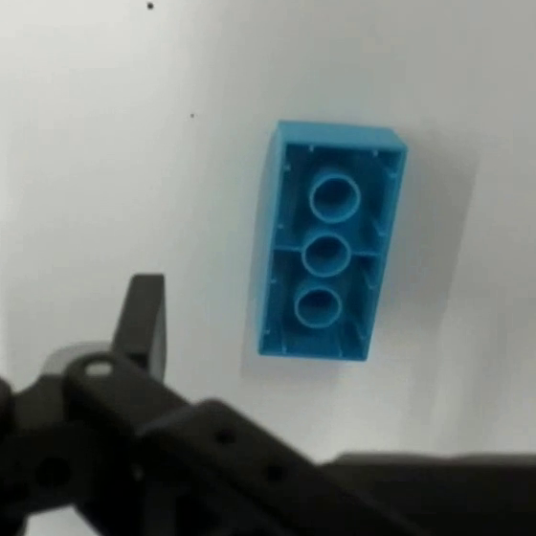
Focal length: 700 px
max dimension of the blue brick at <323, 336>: 6.8 centimetres
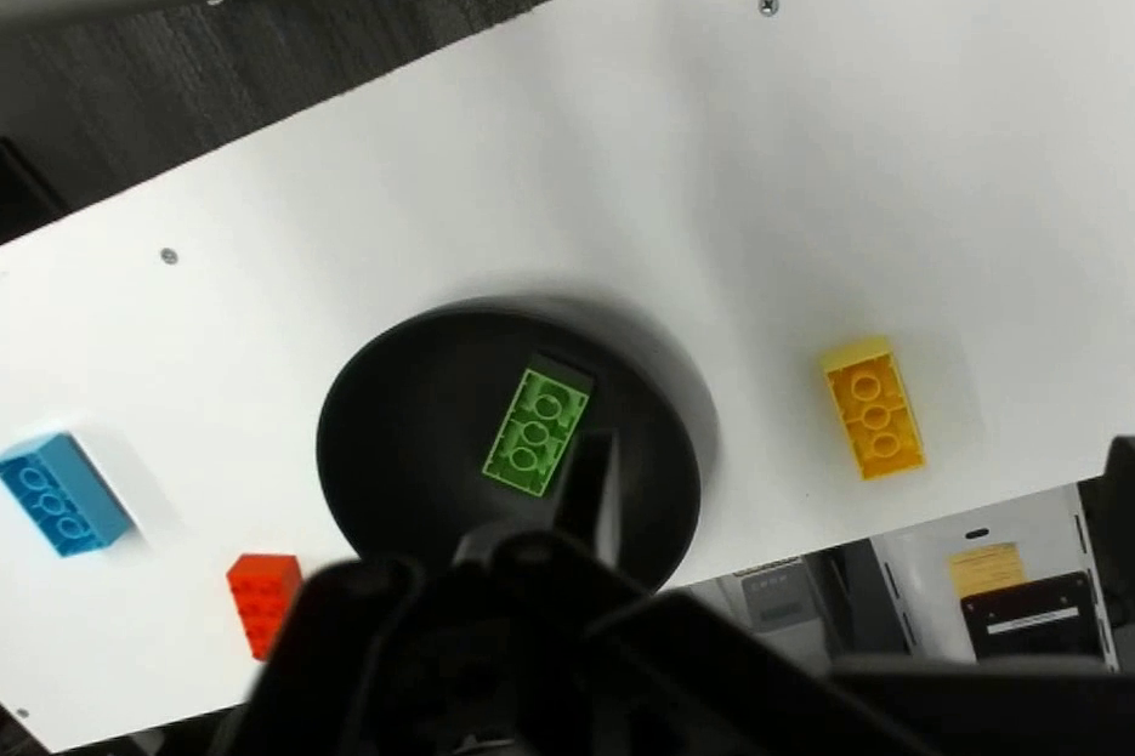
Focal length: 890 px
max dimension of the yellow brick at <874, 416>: 6.7 centimetres
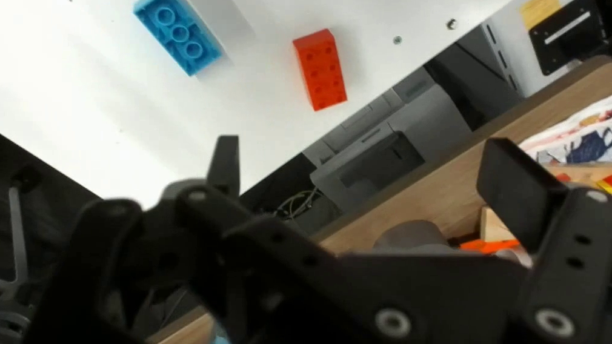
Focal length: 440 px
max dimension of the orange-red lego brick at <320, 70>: 6.4 centimetres
